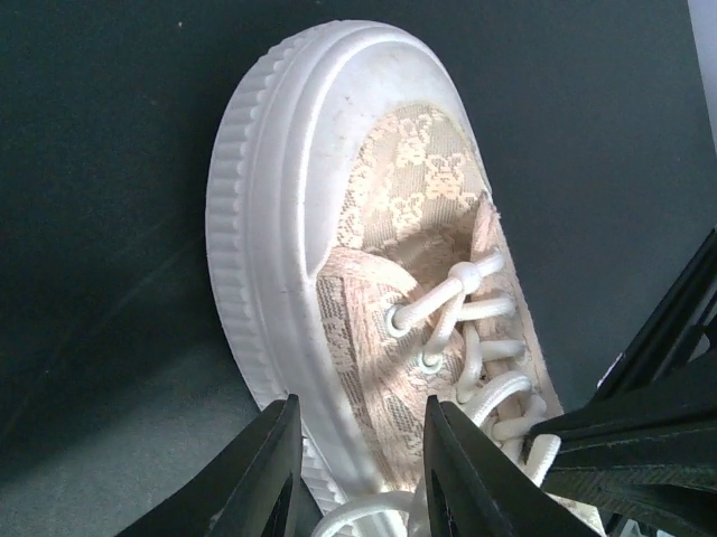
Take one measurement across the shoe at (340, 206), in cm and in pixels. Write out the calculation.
Physical size ≈ 12.3 cm
Edges: (287, 39), (420, 458)
Apparent size = √((420 − 287)² + (458 − 39)²) = 440 px
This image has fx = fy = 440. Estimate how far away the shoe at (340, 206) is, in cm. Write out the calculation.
Distance from the camera = focal length × physical size ÷ apparent size = 440 × 12.3 ÷ 440 = 12.3 cm
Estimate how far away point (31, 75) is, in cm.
11.3
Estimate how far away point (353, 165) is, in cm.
11.4
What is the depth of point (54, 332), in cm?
11.4
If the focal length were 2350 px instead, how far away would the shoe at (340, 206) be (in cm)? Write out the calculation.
Distance from the camera = focal length × physical size ÷ apparent size = 2350 × 12.3 ÷ 440 = 65.7 cm
